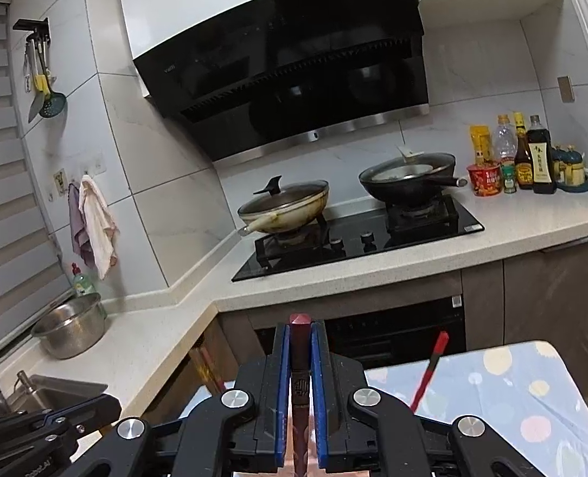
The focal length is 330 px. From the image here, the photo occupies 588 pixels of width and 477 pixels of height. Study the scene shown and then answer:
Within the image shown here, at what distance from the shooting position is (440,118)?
1.169 meters

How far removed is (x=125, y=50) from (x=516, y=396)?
4.498 feet

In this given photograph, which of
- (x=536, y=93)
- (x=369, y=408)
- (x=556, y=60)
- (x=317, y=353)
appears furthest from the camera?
(x=536, y=93)

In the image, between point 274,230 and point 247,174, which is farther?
point 247,174

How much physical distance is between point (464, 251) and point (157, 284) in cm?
87.1

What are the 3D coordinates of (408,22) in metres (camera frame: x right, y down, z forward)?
(0.324, -0.626, 0.783)

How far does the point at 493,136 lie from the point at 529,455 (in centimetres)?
116.4

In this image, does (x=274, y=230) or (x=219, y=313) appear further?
(x=274, y=230)

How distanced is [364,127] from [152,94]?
2.548ft

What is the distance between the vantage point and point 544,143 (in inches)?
32.92

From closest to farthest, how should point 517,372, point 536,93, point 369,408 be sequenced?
1. point 369,408
2. point 517,372
3. point 536,93

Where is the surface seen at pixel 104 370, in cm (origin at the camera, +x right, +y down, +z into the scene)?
(-46.7, 31.8, 68.4)

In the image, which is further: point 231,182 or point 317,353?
point 231,182

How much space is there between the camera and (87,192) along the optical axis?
880 mm

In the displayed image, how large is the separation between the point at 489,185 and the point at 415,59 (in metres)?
0.508

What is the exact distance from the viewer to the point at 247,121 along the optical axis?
1203mm

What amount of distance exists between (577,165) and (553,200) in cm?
17.3

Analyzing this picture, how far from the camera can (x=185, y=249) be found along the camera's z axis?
1095mm

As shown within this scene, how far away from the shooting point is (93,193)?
2.916 feet

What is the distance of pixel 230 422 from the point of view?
6.9 cm

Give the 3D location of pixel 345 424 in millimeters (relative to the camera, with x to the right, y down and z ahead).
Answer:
(12, 43, 69)

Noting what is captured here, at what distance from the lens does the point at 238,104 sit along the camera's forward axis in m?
1.152

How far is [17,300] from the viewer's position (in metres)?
0.826
